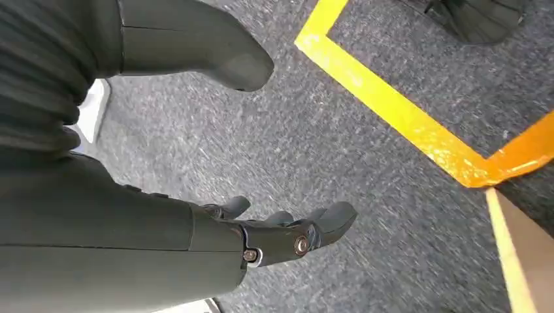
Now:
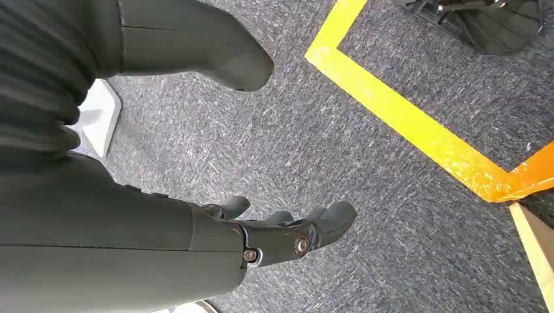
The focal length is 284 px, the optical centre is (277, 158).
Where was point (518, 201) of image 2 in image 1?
[494, 187]
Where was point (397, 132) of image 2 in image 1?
[383, 119]
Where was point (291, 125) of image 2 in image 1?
[280, 112]
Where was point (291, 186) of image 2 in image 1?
[280, 171]
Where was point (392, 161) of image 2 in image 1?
[378, 147]
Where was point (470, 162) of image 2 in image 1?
[451, 149]
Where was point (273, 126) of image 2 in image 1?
[263, 113]
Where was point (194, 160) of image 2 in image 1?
[185, 146]
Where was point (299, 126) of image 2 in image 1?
[288, 112]
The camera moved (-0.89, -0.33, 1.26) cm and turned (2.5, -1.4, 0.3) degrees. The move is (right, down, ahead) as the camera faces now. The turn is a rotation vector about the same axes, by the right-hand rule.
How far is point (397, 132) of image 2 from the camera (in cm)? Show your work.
In image 1: (383, 119)
Lens distortion: small
With the camera's turn undone = (383, 119) rotated by (-2.5, 1.4, -0.3) degrees = (390, 131)
Shift in x = 390 - 397 = -7 px, too small to triangulate
Depth by eye ~ 57.5 cm
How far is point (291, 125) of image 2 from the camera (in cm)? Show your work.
In image 1: (280, 112)
Lens distortion: small
With the camera's turn undone = (280, 112) rotated by (-2.5, 1.4, -0.3) degrees = (287, 125)
Shift in x = 287 - 291 = -4 px, too small to triangulate
Depth by eye ~ 71.4 cm
